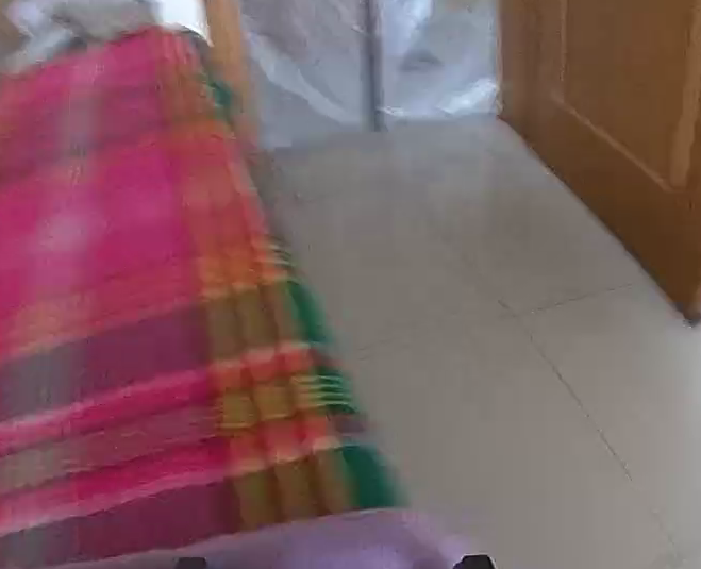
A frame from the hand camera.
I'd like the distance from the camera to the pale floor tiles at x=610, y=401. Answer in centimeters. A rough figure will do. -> 106 cm
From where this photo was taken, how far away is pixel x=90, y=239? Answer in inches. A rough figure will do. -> 11 in
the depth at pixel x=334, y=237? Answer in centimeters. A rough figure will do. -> 154 cm
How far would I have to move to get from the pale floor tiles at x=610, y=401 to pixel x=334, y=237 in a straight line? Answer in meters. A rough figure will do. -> 0.74 m
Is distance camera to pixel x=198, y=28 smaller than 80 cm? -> no
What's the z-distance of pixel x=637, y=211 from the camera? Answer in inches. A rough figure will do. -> 53 in
